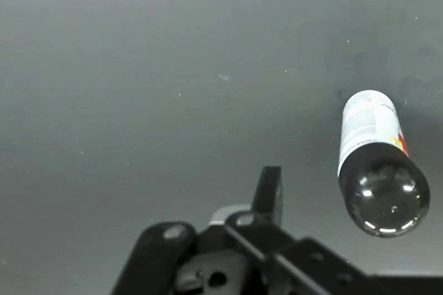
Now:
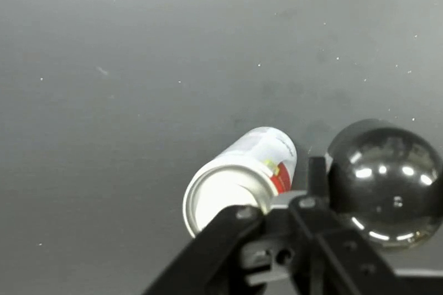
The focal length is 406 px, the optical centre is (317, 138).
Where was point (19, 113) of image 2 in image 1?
[170, 123]
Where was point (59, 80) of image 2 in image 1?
[192, 92]
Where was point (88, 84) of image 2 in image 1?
[214, 89]
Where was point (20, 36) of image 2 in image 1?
[154, 64]
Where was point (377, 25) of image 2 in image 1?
out of view
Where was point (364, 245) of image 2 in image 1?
on the gripper
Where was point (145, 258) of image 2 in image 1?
[290, 209]
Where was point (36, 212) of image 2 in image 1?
[203, 192]
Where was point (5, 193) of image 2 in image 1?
[178, 182]
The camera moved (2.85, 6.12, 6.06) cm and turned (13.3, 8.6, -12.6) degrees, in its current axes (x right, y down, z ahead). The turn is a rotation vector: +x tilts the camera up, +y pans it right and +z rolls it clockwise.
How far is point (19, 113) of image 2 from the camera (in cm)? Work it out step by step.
Same point in image 1: (170, 123)
Lens distortion: small
Without the rotation = (170, 123) rotated by (-13.3, -8.6, 12.6) degrees = (92, 178)
Parallax in x = 92 − 19 = 73 px
Pixels from centre = 92 − 317 = -225 px
Depth = (focal length × move right − pixels from centre × move ahead) ÷ parallax = (406 × 2.85 − (-225) × 6.06) ÷ 73 = (1157.1 − (-1363.5)) ÷ 73 = 2520.6 ÷ 73 = 34.5 cm
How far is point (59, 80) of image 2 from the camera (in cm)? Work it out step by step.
Same point in image 1: (192, 92)
Lens distortion: small
Without the rotation = (192, 92) rotated by (-13.3, -8.6, 12.6) degrees = (126, 152)
Parallax in y = 152 − 80 = 72 px
Pixels from centre = 152 − 138 = 14 px
Depth = (focal length × move down − pixels from centre × move ahead) ÷ parallax = (406 × 6.12 − 14 × 6.06) ÷ 72 = (2484.72 − 84.84) ÷ 72 = 2399.88 ÷ 72 = 33.3 cm
